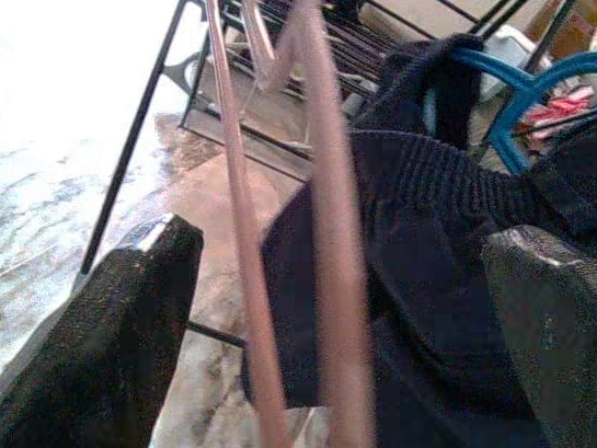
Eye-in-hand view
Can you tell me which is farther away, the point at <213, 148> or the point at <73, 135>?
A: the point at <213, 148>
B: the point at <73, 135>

A

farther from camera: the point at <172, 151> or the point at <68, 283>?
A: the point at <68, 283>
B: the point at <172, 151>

B

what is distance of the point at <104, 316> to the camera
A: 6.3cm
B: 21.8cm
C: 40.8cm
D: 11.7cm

A

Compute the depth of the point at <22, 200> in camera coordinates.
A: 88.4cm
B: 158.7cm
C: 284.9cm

A

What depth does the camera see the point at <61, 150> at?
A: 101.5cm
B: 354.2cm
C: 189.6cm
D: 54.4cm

A

